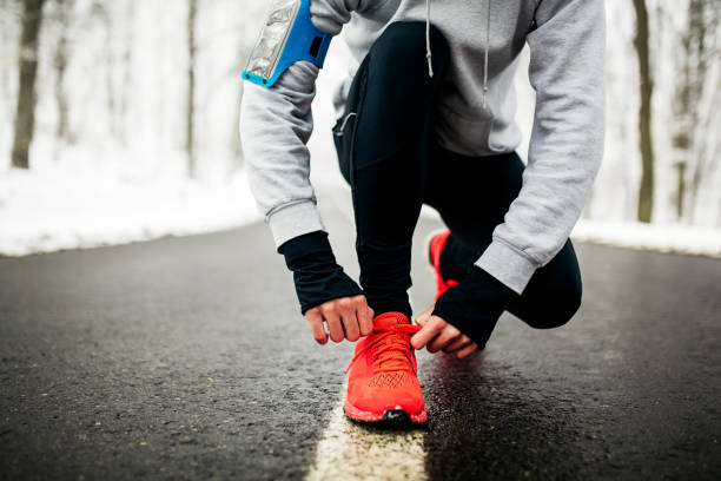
width across the red running shoe located at (385,375) = 0.098 m
the red running shoe located at (385,375) z-depth = 0.821 m
distance camera to the shoe sole located at (387,417) = 0.788 m
